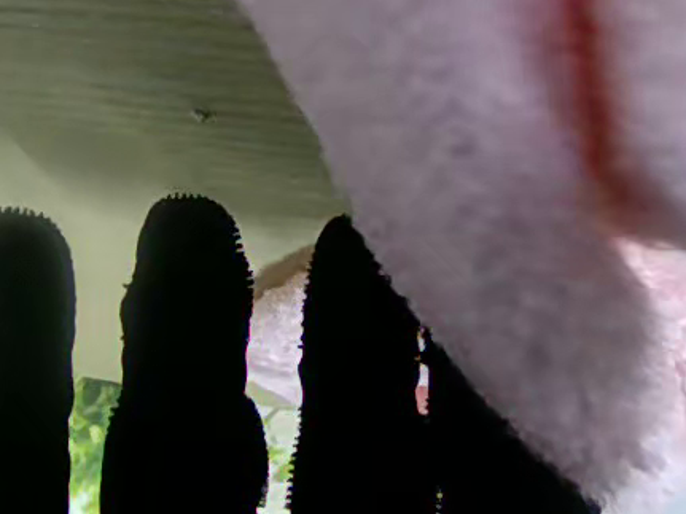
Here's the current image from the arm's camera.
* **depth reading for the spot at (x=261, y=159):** 16.3 cm
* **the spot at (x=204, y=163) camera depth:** 17.0 cm
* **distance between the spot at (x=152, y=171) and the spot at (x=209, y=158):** 1.7 cm
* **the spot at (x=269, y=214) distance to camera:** 18.8 cm
